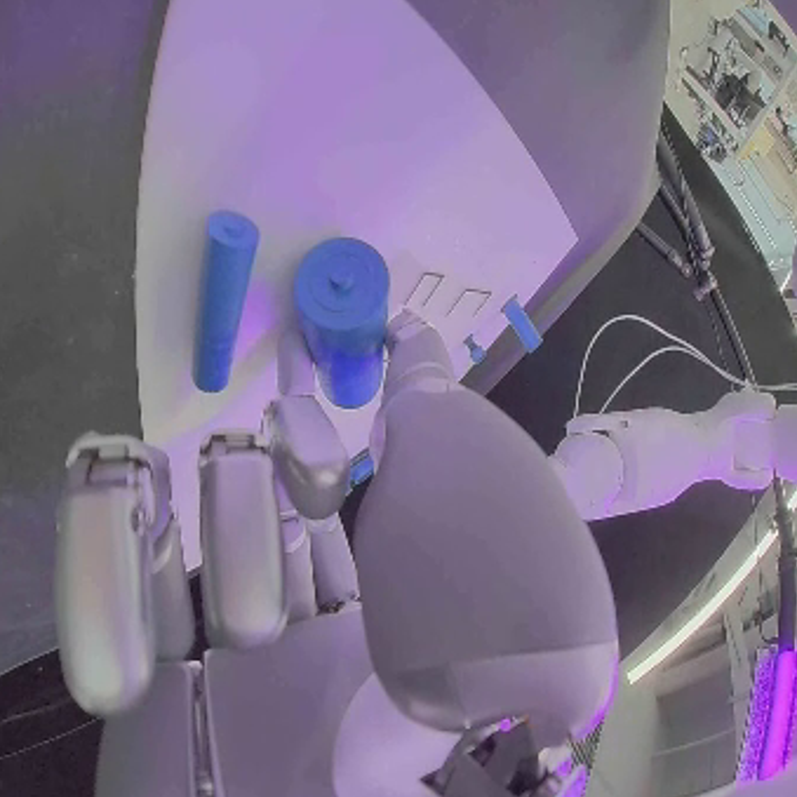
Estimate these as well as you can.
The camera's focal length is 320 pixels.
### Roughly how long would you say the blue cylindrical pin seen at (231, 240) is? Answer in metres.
0.048

